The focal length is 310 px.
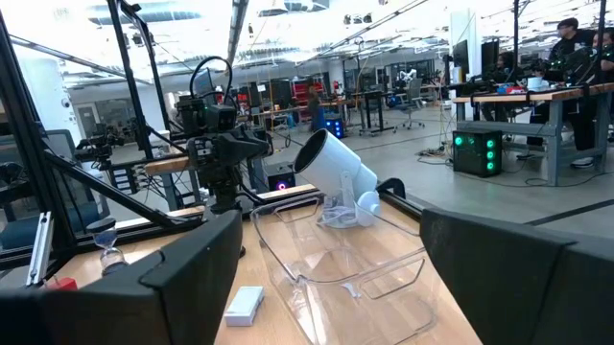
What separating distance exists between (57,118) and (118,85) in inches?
41.98

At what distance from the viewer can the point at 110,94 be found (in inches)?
170.56

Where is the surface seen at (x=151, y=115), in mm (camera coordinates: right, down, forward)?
(-1916, -689, 3848)

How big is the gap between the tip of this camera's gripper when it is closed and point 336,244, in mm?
475

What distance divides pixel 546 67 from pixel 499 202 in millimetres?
1355

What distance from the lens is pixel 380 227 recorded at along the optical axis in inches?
23.81

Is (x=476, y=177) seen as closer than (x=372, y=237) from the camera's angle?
No

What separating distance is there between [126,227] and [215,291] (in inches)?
30.99

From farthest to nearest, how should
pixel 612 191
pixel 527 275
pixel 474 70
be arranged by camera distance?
1. pixel 474 70
2. pixel 612 191
3. pixel 527 275

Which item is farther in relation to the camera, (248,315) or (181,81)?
(181,81)

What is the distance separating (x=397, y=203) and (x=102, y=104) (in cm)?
484.1

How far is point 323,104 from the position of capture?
5.596m

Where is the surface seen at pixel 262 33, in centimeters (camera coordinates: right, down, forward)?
(-71.9, -229.2, 516.1)

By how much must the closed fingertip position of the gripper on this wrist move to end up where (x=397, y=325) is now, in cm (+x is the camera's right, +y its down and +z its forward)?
(9.5, 15.8, 24.6)

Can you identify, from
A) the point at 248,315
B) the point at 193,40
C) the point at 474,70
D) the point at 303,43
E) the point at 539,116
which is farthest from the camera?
the point at 303,43

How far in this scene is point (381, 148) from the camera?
5.211 metres

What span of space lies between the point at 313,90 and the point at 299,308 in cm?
521.2

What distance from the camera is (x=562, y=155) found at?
286.5 centimetres

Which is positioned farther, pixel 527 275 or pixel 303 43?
pixel 303 43

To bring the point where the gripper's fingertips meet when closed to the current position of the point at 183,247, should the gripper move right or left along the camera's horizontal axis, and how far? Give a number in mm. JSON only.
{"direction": "left", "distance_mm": 40}

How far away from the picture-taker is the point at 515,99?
2.846m

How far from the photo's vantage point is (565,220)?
2.199 metres

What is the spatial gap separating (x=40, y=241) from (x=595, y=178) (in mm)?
3851

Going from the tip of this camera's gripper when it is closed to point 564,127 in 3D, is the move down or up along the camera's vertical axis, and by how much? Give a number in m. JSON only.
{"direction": "up", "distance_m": 0.420}

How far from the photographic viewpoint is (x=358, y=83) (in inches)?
219.27

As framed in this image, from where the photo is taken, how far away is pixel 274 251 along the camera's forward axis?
0.575m

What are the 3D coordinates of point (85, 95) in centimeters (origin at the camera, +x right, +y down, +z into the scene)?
(-299.9, -103.3, 421.7)
